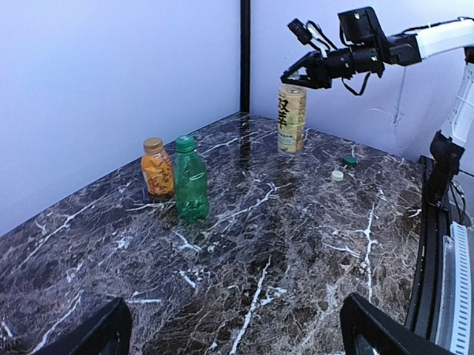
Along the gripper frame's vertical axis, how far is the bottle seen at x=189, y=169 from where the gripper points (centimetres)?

6.5 down

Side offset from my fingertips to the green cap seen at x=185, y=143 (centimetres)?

7.5 to the left

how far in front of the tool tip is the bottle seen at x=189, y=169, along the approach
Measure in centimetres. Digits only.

31.4

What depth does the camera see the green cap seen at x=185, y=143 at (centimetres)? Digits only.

39.0

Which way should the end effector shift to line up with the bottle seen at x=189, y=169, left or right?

left

